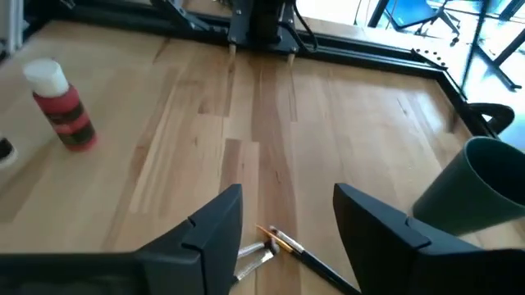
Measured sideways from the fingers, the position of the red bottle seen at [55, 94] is 206 millimeters to the left.
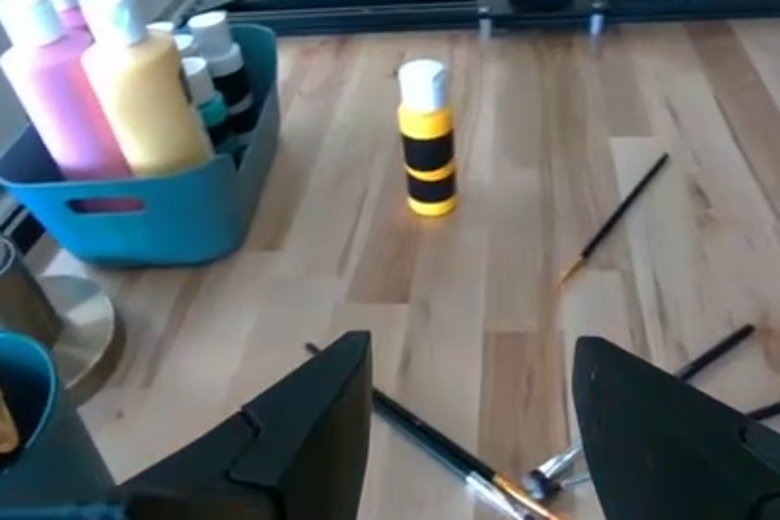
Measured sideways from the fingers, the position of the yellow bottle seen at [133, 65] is 161 millimeters to the left.
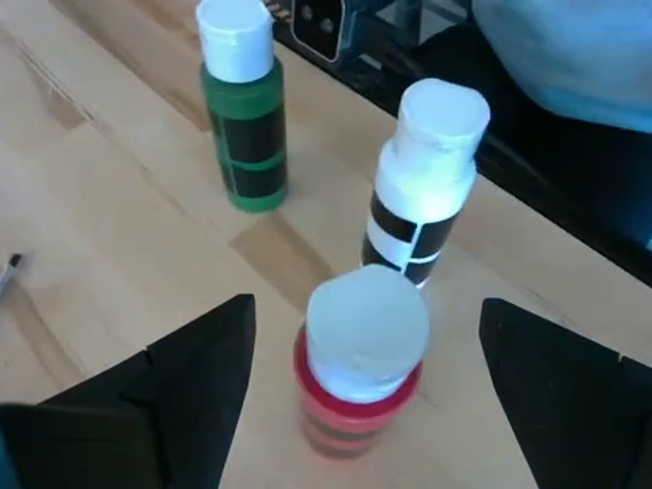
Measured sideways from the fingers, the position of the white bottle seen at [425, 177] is 19 millimeters to the right.
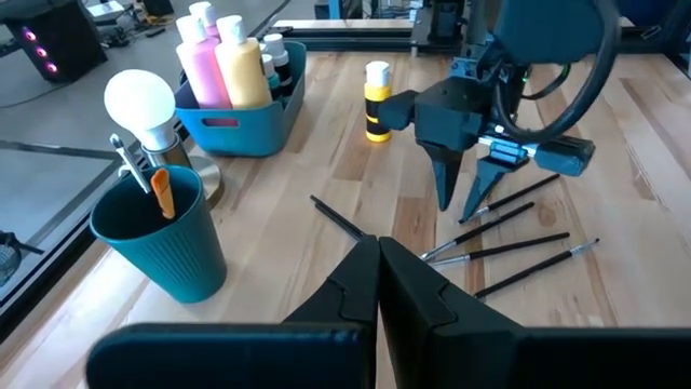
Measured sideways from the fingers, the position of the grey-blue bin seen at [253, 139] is 130 millimeters to the left.
